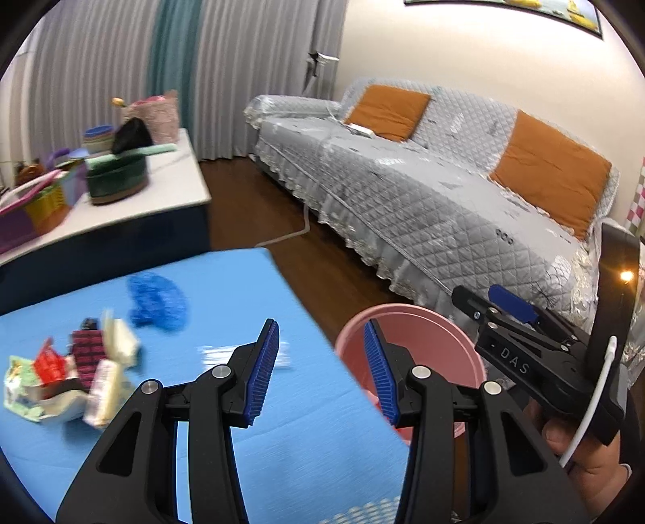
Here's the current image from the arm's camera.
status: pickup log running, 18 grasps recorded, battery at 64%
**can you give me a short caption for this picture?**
a gripper reaches over a blue-covered table in a living room with a sofa.

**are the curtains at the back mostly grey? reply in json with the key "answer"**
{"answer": "yes"}

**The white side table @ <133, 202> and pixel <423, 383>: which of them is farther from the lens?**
white side table @ <133, 202>

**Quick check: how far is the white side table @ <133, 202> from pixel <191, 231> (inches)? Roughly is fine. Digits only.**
5

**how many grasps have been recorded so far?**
18 grasps have been recorded so far.

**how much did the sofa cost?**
i can't tell the sofa's price from a photo.

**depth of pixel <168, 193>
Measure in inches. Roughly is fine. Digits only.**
14

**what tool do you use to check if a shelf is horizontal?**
a spirit level

